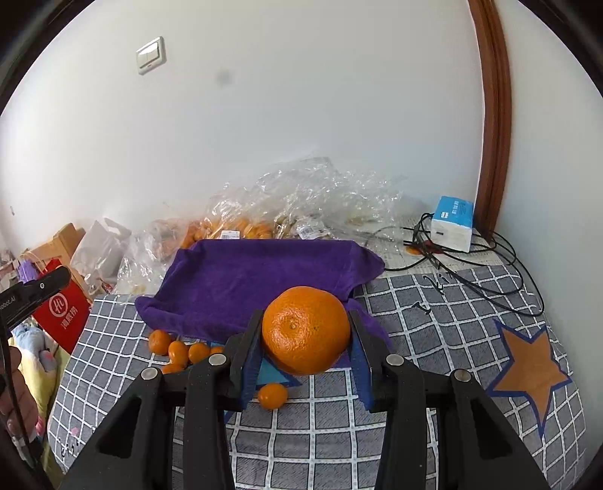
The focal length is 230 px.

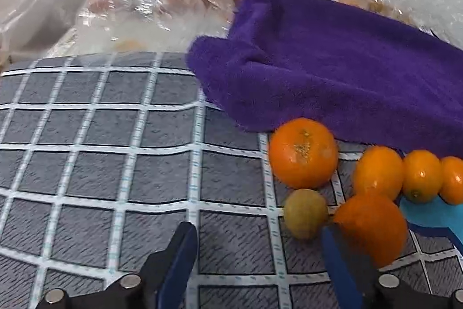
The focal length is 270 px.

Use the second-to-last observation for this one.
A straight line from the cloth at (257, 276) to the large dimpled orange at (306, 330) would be 0.33 m long.
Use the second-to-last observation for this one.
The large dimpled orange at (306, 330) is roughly 0.04 m across.
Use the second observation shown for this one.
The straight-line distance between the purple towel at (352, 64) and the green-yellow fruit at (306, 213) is 0.18 m.
